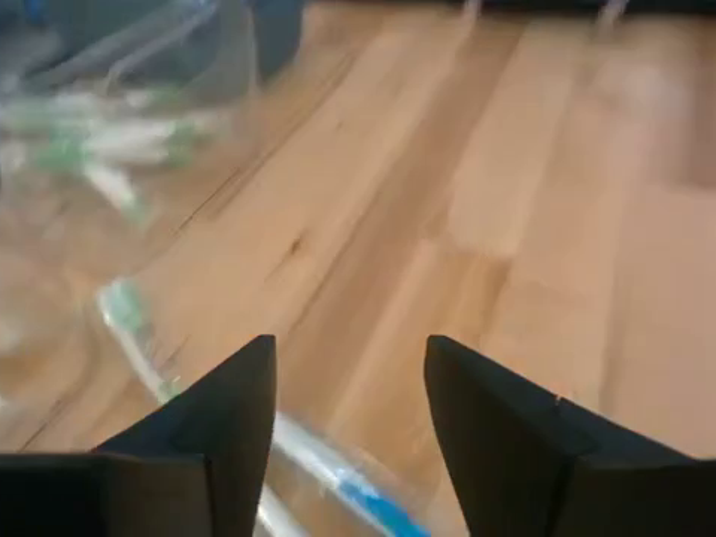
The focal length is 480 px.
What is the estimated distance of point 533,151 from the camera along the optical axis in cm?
30.2

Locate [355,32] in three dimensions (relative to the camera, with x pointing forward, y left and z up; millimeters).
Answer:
(452, 3, 220)

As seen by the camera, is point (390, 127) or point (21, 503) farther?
point (390, 127)

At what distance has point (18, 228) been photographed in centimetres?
28.1

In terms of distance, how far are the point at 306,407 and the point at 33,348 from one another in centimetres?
13.9

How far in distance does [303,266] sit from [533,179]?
0.141 metres

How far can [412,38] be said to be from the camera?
43.3 centimetres

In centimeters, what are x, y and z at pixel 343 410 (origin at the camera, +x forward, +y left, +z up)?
(19.1, 0.6, -5.6)

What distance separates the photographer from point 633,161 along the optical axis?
28.8 cm

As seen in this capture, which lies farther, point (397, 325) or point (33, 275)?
point (33, 275)

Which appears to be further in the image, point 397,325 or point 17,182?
point 17,182

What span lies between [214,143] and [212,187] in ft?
0.167

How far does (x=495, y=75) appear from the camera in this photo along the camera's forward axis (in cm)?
37.2

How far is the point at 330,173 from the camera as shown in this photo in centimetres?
30.1

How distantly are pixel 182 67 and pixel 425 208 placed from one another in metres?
0.217

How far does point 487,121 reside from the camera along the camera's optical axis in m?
0.329

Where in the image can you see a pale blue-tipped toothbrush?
(342,476)

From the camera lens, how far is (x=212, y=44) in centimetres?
32.2
